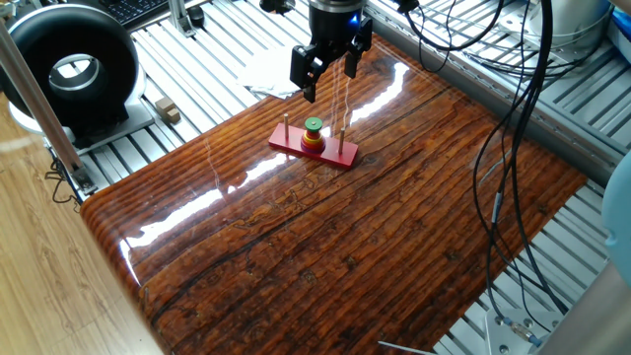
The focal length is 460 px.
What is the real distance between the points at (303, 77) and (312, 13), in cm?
8.9
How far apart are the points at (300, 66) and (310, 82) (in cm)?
3.7
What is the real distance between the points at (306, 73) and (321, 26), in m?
0.071
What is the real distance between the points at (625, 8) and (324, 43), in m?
0.375
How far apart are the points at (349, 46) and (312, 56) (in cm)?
5.8
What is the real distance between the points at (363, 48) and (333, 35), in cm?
11.5
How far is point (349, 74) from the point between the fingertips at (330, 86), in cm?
4.2
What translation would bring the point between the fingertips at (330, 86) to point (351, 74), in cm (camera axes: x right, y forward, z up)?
3.5, 1.2, 2.2
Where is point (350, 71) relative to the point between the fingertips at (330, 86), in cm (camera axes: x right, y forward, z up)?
3.3, 0.9, 2.6
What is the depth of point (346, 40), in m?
0.668
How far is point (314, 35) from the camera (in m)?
0.642
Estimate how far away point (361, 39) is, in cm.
73.6
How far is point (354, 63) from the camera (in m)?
0.735
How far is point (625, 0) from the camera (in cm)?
35.2
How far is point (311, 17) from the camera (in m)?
0.629
